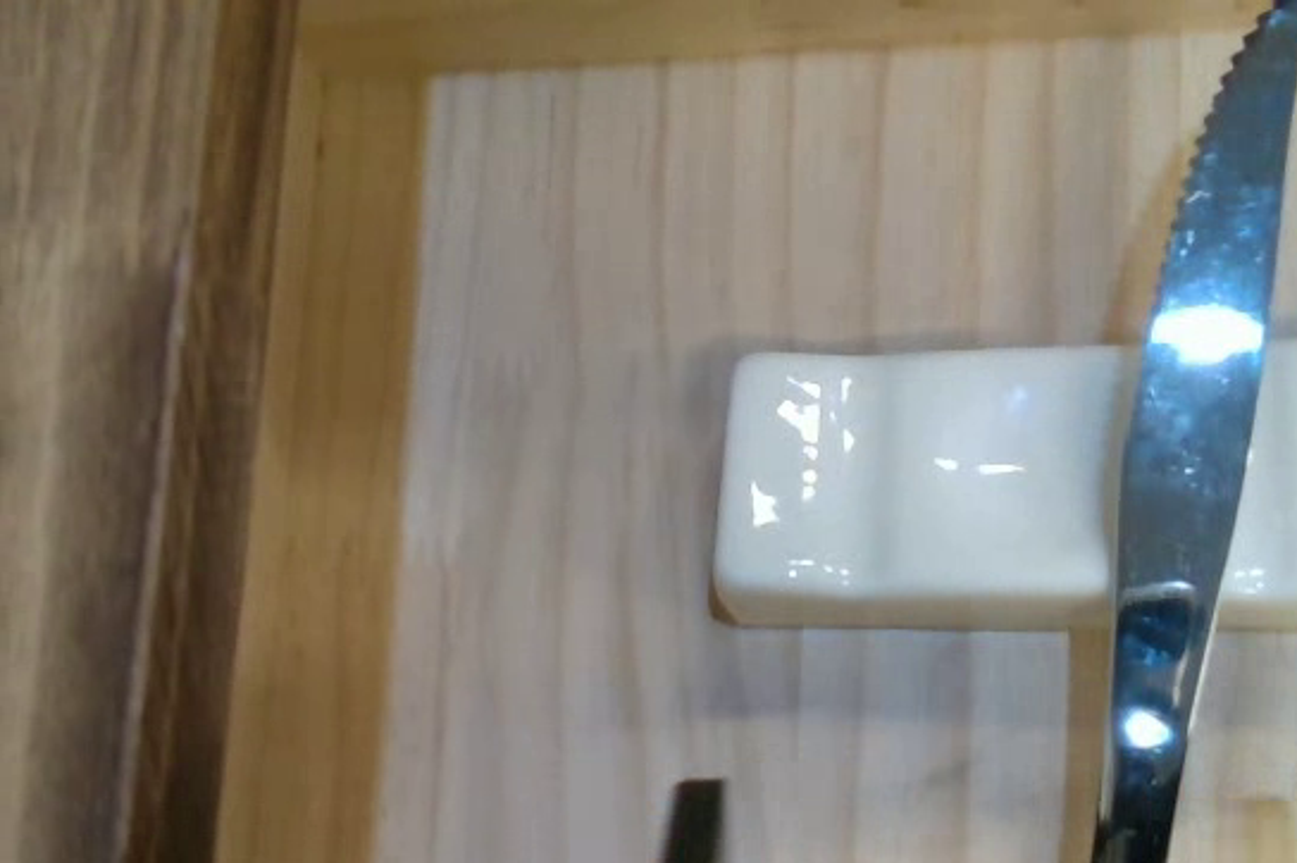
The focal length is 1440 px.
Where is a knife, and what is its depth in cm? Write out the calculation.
Pixel: (1183, 454)
Edges: (1119, 514), (1232, 533)
Size in pixels = √((1232 - 1119)² + (533 - 514)²) = 115 px
True size ≈ 1.6 cm
Depth = focal length · true size / size in pixels = 1440 · 1.6 / 115 = 20.0 cm
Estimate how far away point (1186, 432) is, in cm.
22.0
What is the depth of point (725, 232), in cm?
25.9
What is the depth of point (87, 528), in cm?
14.7
